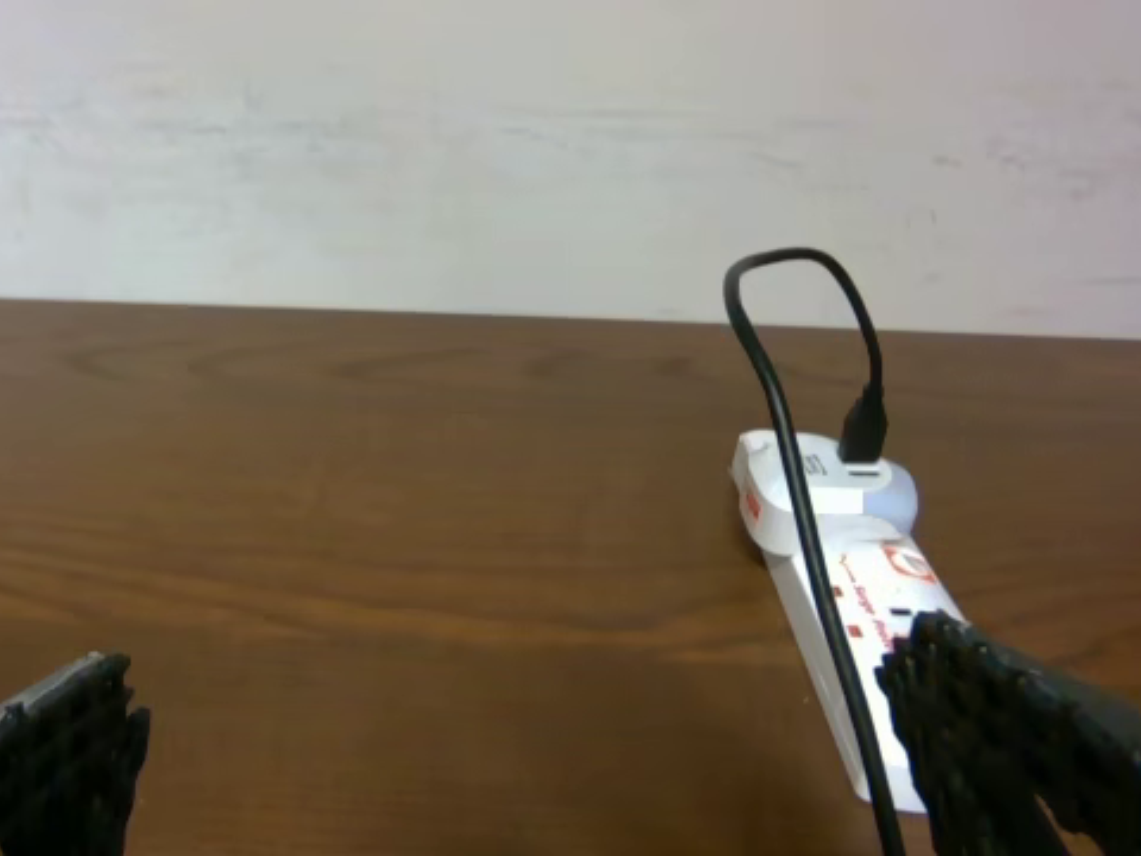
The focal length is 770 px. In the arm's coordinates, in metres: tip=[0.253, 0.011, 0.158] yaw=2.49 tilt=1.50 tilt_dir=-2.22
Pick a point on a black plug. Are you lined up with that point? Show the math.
Black plug: at (866, 441)
Where the gripper would land if lowered vertically: below the picture
Error right in the picture ≈ 0.167 m
Error up in the picture ≈ 0.226 m
Picture right, in the arm's axes = (cos(yaw), sin(yaw)) = (cos(2.49), sin(2.49)) = (-0.795, 0.606)
Picture up, in the arm's axes = (-sin(yaw), cos(yaw)) = (-0.606, -0.795)
Move = error right · picture right + error up · picture up = 0.167 · (-0.795, 0.606) + 0.226 · (-0.606, -0.795) = (-0.270, -0.078) m
Goal = tip + move = (0.253, 0.011) + (-0.270, -0.078) = (-0.017, -0.067) m
Distance to move = √((-0.270)² + (-0.078)²) = 0.281 m
Lined up (within 0.02 m)? 0.281 ≥ 0.02, so no
